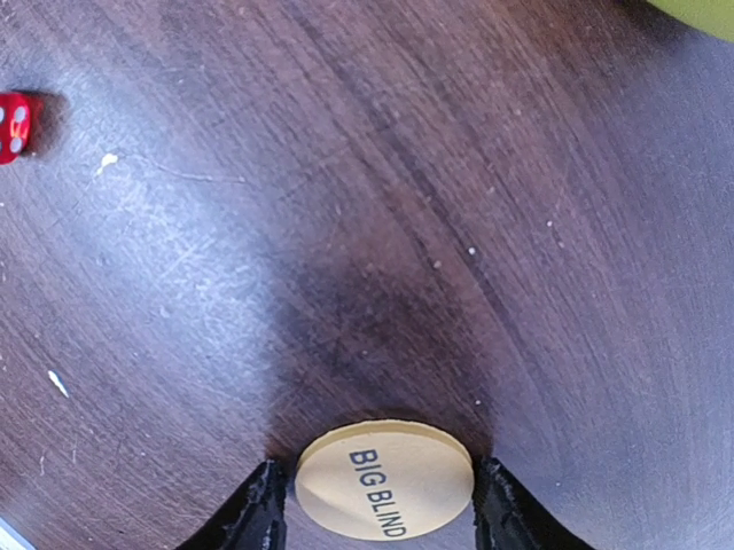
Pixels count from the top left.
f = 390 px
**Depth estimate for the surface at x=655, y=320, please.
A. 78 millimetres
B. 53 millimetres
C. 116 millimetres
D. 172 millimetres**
A

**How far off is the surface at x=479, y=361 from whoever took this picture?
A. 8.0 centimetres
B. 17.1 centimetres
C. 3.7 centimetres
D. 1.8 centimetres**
A

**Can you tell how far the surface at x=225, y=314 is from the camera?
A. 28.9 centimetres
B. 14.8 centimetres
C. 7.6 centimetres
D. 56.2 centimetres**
C

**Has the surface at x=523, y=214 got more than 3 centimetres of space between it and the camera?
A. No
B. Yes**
B

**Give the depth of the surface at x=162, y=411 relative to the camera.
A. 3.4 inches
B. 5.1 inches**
A

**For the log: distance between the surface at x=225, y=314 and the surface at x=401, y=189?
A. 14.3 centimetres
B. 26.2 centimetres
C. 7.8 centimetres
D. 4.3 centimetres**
D

